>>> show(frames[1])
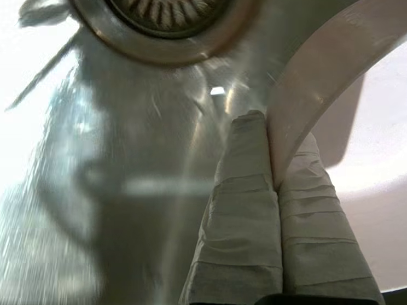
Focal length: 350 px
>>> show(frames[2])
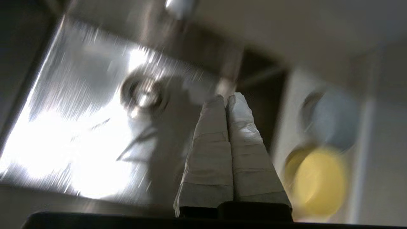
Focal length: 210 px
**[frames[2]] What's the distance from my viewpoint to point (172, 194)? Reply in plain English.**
52.2 centimetres from the camera.

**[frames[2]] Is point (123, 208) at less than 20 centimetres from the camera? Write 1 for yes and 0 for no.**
0

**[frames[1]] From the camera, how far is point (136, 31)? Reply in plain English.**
About 25.4 centimetres from the camera.

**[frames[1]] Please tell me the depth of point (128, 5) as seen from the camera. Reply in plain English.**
Looks like 24.6 centimetres.

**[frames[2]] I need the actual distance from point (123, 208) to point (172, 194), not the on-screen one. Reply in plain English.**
Straight line: 11.9 centimetres.

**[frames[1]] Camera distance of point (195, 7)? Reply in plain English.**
I'd estimate 25.3 centimetres.

